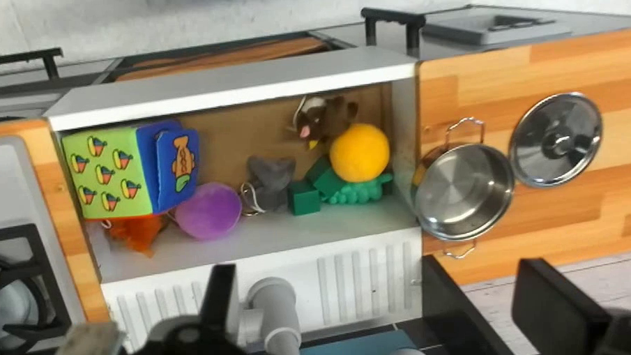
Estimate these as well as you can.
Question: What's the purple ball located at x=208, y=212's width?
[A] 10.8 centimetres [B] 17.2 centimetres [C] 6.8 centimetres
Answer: C

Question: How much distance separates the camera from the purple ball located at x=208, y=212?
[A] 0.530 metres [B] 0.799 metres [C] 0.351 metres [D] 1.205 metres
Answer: A

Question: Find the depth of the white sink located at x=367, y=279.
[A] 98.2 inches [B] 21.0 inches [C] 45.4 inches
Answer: B

